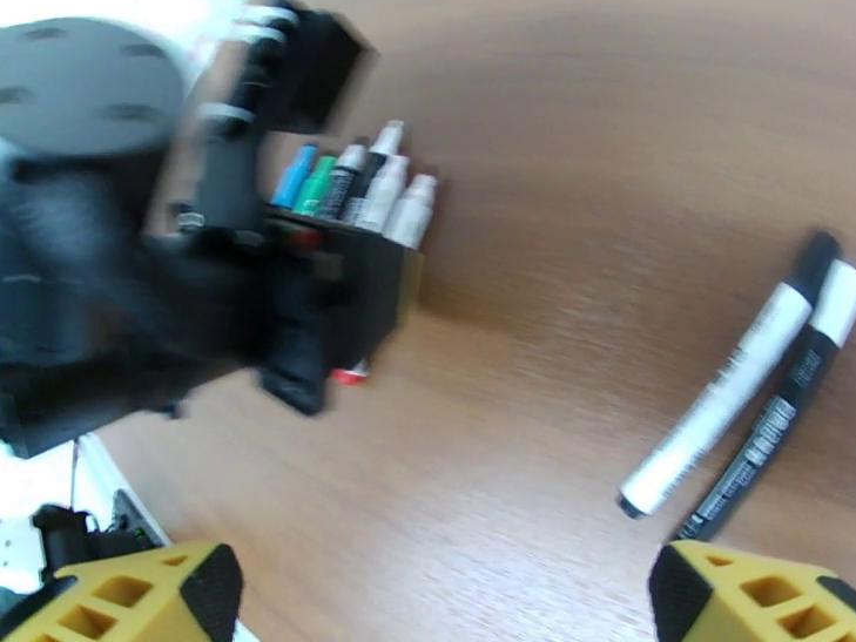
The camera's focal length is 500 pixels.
(1) Assuming x increases rightward, does the black pen at column 763, row 433 have a larger x-coordinate than the image's centre pixel?
Solution: Yes
(2) Where should a text box go to avoid covering the black pen at column 763, row 433, left or right?
Solution: Left
